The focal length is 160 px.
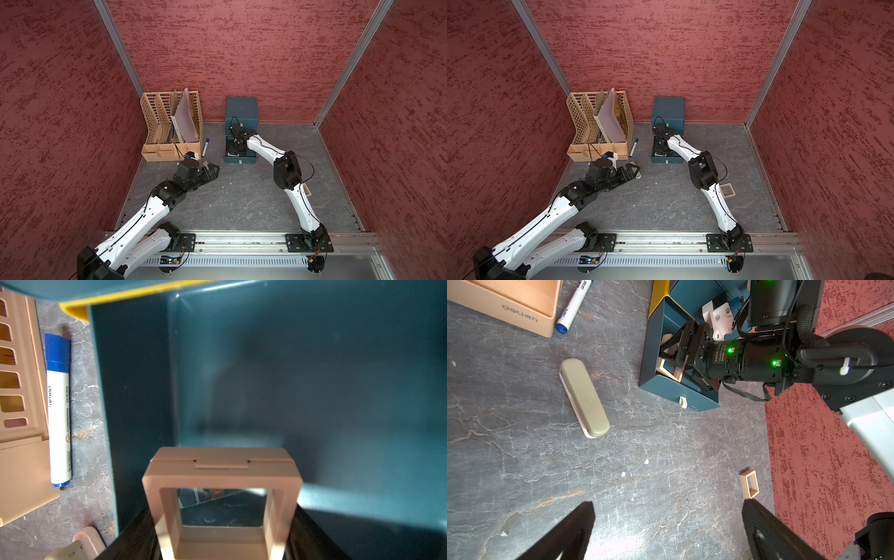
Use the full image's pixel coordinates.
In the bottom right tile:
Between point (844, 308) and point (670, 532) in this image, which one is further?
point (844, 308)

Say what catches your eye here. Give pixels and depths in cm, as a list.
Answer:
- beige-grey oblong block (583, 398): 20.9 cm

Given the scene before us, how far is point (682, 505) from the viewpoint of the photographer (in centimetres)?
33.4

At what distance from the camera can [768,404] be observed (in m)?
0.772

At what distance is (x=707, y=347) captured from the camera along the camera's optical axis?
0.248 metres

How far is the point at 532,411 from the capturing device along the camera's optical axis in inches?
8.06

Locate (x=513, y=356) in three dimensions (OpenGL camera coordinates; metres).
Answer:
(-0.200, 0.076, -0.202)

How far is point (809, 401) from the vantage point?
649mm

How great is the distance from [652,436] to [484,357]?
9.87 inches

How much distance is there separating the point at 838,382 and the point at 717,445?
0.313 m

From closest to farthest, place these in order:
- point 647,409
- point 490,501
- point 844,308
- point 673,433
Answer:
point 490,501
point 647,409
point 673,433
point 844,308

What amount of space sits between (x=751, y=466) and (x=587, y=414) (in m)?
0.558

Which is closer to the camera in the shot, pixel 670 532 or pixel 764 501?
pixel 670 532

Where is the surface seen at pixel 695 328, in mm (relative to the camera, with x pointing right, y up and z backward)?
(41, 134, -247)

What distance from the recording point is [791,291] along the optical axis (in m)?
0.167

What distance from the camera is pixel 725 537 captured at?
0.406 meters

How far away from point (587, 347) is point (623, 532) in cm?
29.0

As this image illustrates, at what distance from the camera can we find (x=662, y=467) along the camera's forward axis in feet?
1.047
